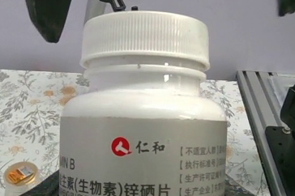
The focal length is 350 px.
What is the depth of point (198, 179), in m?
0.09
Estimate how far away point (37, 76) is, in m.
0.76
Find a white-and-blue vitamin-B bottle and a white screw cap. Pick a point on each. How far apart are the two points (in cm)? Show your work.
White-and-blue vitamin-B bottle: pixel (141, 172), depth ≈ 8.4 cm
White screw cap: pixel (145, 38), depth ≈ 9.0 cm
Offset across the image ≈ 3.4 cm
Depth offset = 9.0 - 8.4 = 0.6 cm
Distance = √(offset across the image² + depth offset²) = √(3.4² + 0.6²) = 3.5 cm
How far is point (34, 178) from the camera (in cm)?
40.3
